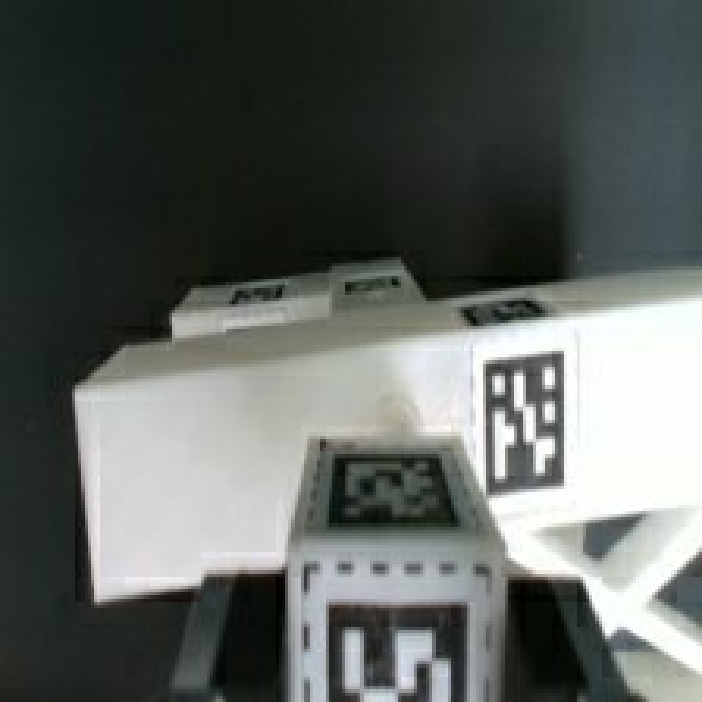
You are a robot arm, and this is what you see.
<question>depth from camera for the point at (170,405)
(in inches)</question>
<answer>4.6 in</answer>
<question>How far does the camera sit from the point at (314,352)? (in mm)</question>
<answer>118 mm</answer>
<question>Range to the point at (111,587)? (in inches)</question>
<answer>4.8 in</answer>
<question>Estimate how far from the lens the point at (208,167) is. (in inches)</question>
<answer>8.3 in</answer>
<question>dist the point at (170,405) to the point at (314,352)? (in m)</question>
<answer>0.035 m</answer>
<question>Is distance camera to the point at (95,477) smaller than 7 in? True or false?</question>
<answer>true</answer>
